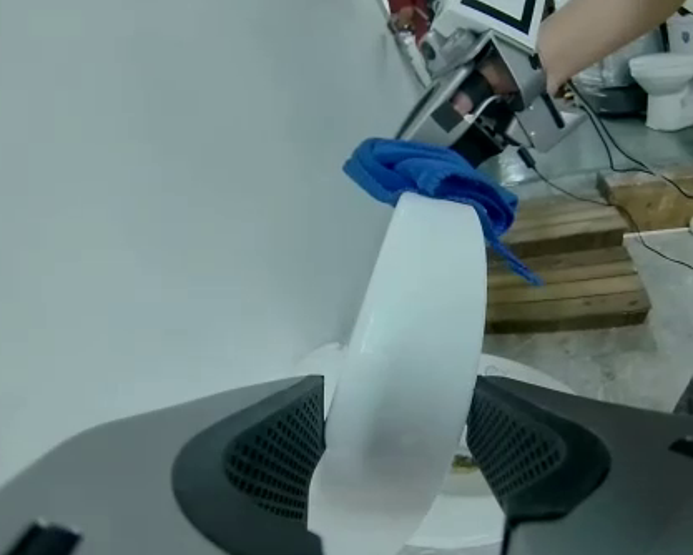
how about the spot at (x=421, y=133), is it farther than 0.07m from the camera yep
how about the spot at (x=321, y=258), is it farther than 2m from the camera nope
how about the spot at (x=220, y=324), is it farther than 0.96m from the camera nope
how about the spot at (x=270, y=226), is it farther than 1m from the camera nope
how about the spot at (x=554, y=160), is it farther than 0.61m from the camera yep
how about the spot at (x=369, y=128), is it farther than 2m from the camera nope
